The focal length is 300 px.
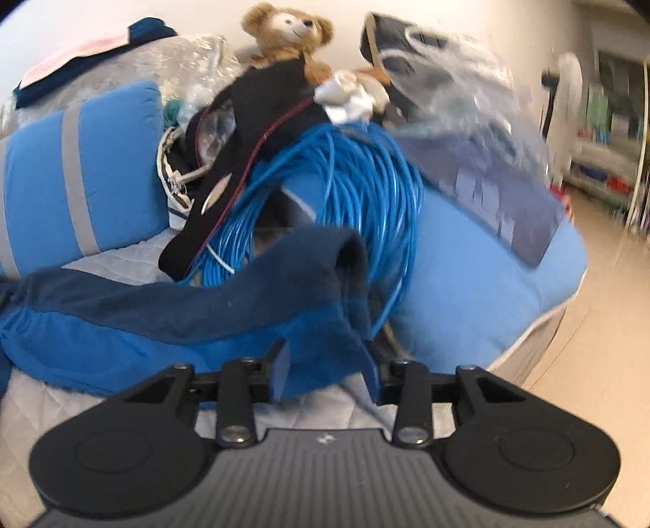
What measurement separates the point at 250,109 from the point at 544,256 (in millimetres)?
454

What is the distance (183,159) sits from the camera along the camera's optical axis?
0.50 metres

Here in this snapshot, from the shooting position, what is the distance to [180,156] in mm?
499

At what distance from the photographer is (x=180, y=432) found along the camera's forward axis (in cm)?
5.3

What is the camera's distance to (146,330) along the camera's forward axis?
0.28m

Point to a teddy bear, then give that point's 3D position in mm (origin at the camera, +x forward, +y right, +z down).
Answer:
[292, 32], at (596, -77, -624)

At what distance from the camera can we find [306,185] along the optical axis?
35.4 cm

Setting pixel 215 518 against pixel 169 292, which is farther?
pixel 169 292

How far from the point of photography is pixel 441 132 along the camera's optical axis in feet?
1.22

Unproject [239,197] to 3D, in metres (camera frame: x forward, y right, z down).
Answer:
(0.376, -0.107, -0.100)

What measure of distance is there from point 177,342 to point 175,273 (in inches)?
5.59

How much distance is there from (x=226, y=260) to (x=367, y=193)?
0.724 feet

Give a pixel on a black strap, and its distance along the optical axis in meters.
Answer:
[227,195], 0.377 meters

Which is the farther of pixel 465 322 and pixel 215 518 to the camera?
pixel 465 322

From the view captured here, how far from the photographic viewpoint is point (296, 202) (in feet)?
1.22

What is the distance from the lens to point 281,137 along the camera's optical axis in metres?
0.36

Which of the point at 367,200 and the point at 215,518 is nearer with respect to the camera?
the point at 215,518

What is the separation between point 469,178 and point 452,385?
285mm

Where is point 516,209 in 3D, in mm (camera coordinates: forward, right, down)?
(275, 212, -70)
